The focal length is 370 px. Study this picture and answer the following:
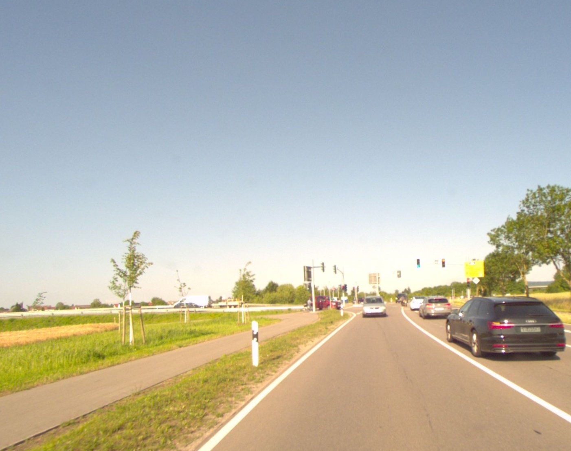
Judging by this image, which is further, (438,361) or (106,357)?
(106,357)

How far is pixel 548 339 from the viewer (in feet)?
20.8

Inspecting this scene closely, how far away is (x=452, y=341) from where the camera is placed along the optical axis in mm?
10098

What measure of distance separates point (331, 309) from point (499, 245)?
91.8 feet

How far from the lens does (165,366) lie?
1130cm

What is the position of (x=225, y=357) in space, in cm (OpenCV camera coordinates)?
(-189, 424, 1190)

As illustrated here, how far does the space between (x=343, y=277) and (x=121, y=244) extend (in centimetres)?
4288

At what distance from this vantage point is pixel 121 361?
12.6 meters

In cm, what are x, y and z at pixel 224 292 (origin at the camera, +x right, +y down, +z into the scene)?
(-1253, 1465, 8166)

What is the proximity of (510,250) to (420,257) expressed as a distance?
1651cm

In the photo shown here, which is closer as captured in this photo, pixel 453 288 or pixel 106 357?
pixel 106 357

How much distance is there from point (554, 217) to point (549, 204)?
262 inches

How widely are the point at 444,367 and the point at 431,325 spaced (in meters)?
11.2

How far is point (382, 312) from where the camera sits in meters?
26.2

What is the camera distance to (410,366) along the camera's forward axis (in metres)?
7.81

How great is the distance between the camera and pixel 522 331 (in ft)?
20.5

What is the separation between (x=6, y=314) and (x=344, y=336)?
58.4 metres

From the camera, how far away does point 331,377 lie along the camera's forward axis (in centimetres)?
722

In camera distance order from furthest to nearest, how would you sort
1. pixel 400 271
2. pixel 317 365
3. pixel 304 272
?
1. pixel 400 271
2. pixel 304 272
3. pixel 317 365

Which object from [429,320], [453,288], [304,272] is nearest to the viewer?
[429,320]

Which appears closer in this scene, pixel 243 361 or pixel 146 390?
pixel 146 390

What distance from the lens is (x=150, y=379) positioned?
30.2ft

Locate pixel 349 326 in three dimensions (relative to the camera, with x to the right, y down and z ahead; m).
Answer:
(3.58, 5.56, 19.84)
